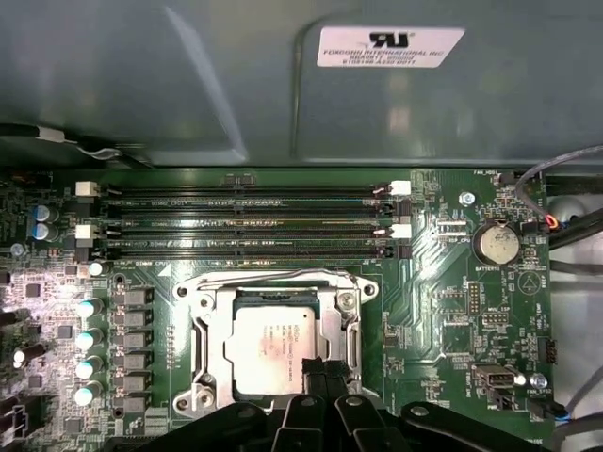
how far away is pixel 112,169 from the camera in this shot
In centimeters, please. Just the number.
18.8

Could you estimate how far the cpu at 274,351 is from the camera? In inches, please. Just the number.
7.1

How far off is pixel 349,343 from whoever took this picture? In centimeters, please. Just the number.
18.2

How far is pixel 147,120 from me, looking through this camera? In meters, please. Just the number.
0.138

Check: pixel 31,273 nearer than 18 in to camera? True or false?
true

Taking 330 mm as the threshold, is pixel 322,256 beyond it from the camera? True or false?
false

